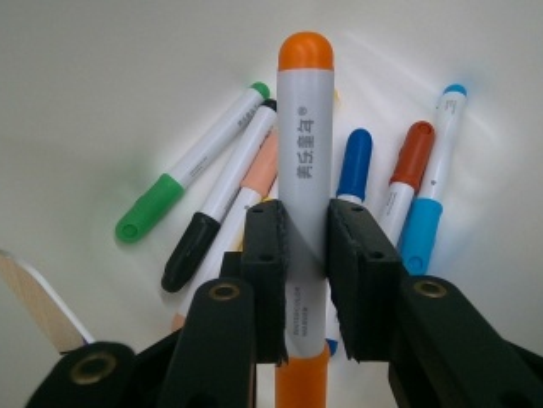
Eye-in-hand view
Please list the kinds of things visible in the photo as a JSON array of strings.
["capped markers", "black gripper jaws", "pale surface", "partly visible item with a wood-coloured face and a white edge"]
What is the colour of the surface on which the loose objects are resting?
The surface is a pale greyish white.
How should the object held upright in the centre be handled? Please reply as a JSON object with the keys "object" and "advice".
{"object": "orange-capped marker", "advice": "Hold it by the white barrel with gentle, even pressure, and avoid pulling on the cap so that it stays closed."}
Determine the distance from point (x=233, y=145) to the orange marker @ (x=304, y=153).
149 mm.
